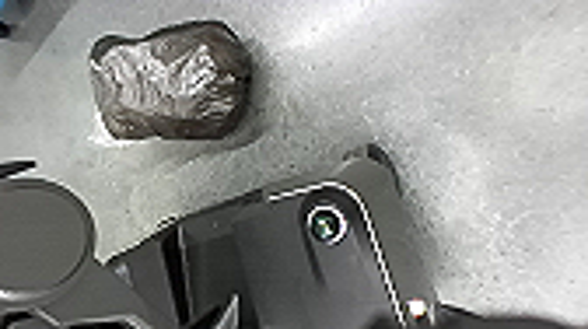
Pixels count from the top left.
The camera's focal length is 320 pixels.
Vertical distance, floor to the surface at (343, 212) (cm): 28.2
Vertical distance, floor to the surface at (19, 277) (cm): 55.2
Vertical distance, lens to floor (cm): 66.5
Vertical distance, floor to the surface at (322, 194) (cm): 27.5
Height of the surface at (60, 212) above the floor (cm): 50.6
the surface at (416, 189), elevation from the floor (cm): 0.0
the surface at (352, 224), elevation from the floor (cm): 28.1
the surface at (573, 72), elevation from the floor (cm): 0.0
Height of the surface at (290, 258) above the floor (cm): 28.0
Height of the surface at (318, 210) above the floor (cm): 28.7
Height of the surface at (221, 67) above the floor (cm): 13.4
